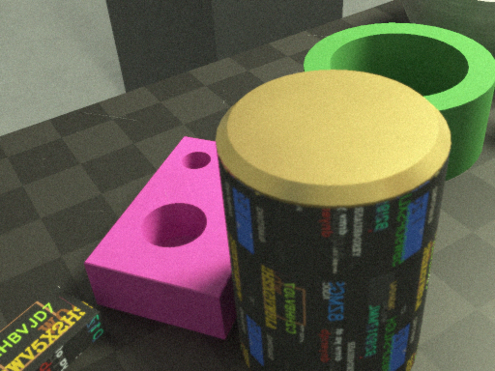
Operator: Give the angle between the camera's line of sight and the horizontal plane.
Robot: 39 degrees
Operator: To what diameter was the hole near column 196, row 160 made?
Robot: 1.5 cm
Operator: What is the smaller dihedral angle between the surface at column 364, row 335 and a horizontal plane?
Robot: 90 degrees
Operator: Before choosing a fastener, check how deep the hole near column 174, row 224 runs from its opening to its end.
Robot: 2.2 cm
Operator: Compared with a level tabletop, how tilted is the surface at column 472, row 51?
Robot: 0 degrees
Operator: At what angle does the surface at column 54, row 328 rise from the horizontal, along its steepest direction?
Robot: 0 degrees
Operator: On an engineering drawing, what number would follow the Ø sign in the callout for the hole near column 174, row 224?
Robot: 3.1 cm
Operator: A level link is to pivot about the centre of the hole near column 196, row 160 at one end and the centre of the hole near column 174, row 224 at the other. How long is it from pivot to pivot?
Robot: 5.0 cm
